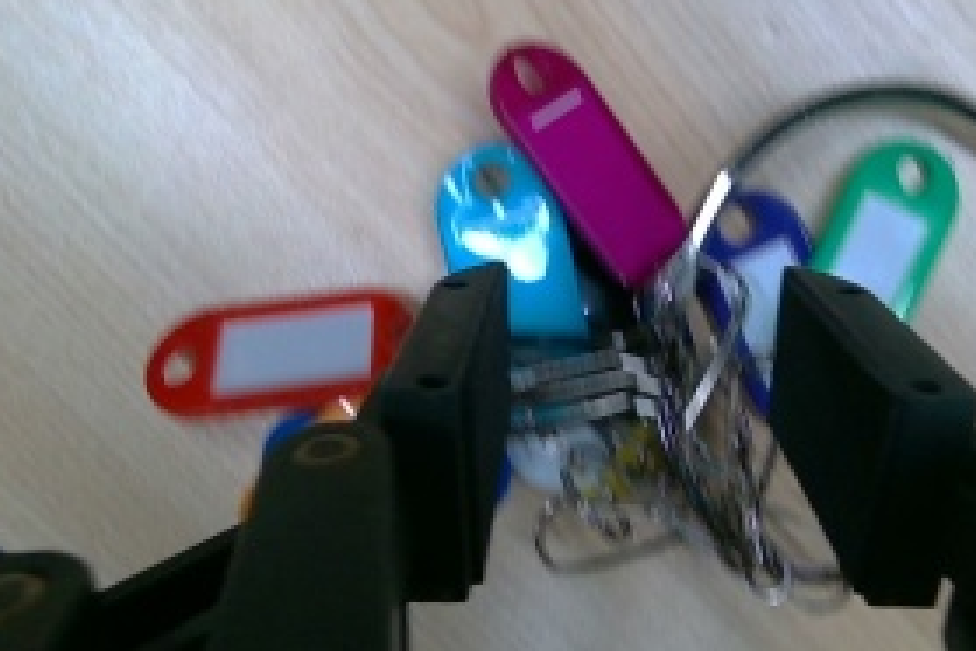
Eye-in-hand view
Prompt: Please, the length of the key tags? Give it in cm.
Response: 4

